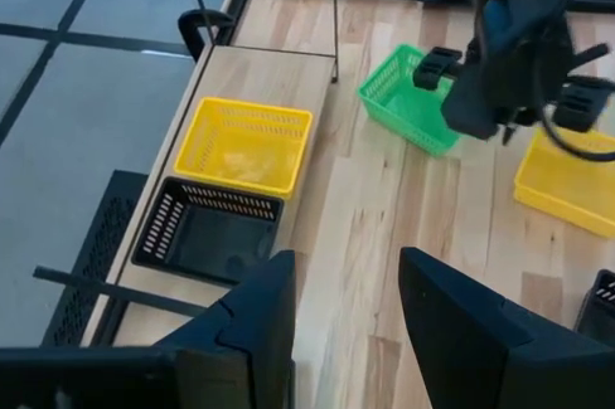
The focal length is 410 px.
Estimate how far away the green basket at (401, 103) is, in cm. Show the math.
Physical size ≈ 15.5 cm
Opposite edges: (378, 67), (455, 141)
Apparent size = √((455 − 378)² + (141 − 67)²) = 107 px
Distance = focal length × physical size / apparent size = 410 × 15.5 / 107 = 59.4 cm
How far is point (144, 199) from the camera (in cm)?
59.6
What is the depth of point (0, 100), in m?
1.894
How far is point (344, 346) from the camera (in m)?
0.494
